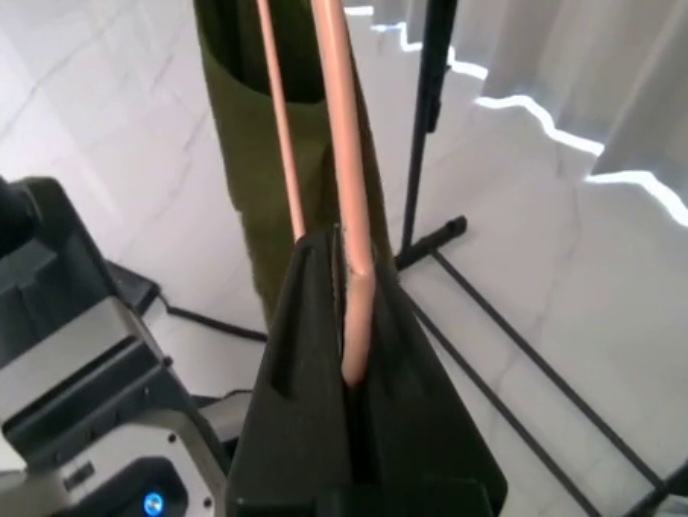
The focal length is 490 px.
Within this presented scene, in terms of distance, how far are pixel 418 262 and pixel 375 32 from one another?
0.978 meters

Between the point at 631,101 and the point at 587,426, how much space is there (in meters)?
0.771

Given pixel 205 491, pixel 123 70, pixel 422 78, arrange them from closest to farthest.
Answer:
1. pixel 205 491
2. pixel 422 78
3. pixel 123 70

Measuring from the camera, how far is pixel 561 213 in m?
1.366

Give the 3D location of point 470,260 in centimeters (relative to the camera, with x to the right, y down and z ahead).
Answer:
(32.1, 0.6, 130.4)

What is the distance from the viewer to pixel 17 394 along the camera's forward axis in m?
0.404

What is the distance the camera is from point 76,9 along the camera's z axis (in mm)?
1994

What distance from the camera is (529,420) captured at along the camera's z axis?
1.086m

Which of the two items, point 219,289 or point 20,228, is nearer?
point 20,228

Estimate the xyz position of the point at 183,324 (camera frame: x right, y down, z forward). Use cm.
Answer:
(-41.2, 16.9, 121.7)

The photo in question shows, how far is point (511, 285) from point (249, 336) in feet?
2.165

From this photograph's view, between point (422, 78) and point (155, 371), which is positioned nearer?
point (155, 371)

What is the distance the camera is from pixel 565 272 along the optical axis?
4.185 feet

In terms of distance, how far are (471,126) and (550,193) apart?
1.059ft

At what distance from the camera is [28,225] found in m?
0.485

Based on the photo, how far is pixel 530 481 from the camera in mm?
1021

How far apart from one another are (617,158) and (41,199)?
137.6 cm

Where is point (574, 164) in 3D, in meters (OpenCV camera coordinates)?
(0.645, -0.263, 1.447)

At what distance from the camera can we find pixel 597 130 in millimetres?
1421

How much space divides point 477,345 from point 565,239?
1.284 ft

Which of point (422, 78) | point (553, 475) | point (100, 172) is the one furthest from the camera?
point (100, 172)

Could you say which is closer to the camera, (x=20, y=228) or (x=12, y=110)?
(x=20, y=228)

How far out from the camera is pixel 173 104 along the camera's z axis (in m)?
1.644
